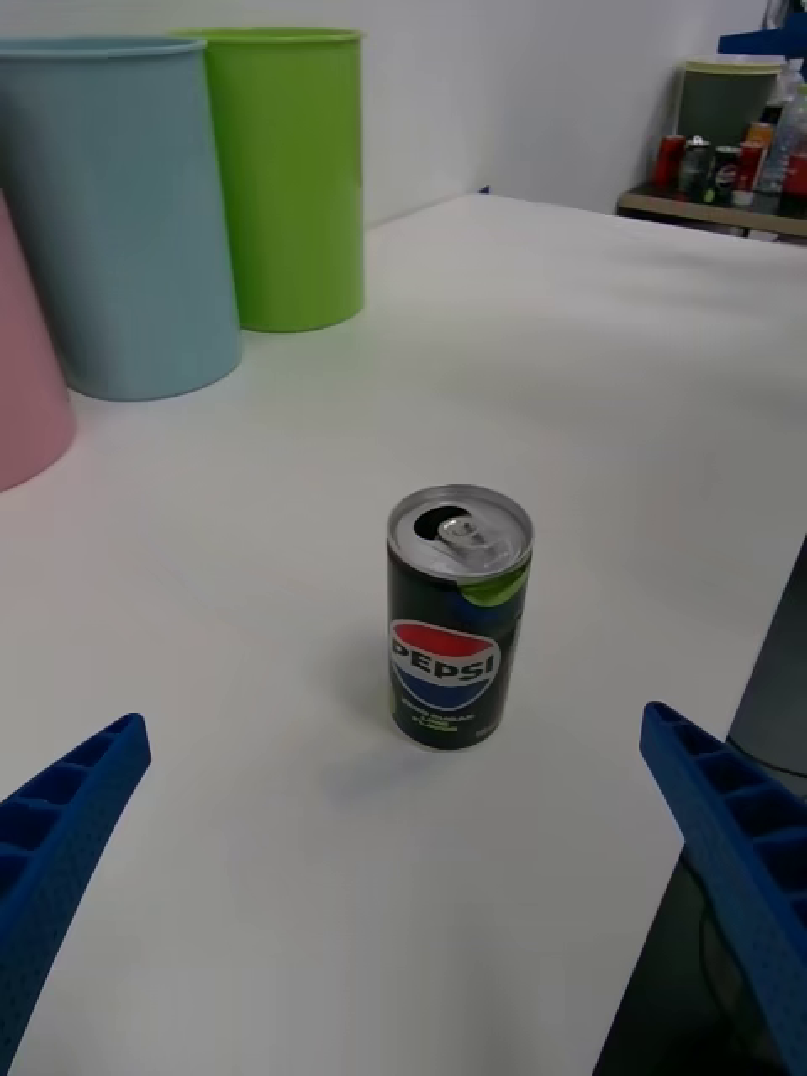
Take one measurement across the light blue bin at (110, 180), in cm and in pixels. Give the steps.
Actual size ≈ 26.5 cm
Edge pixels: (93, 40), (136, 399)
Size in pixels = sqrt((136 - 93)^2 + (399 - 40)^2) = 362 px
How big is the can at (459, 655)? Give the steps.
Actual size ≈ 11.1 cm
Edge pixels: (459, 485), (459, 747)
Size in pixels = 747 - 485 = 262 px
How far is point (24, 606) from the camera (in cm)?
34.9
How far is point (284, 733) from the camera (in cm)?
28.8
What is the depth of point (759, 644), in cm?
32.6
